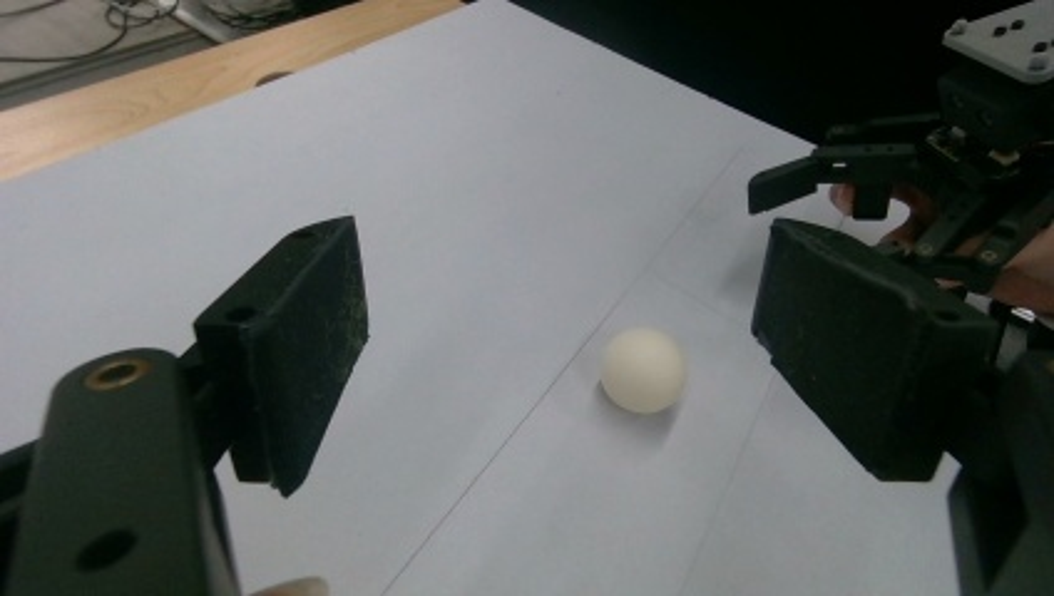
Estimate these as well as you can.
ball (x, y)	(x=642, y=371)
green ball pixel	No green ball visible
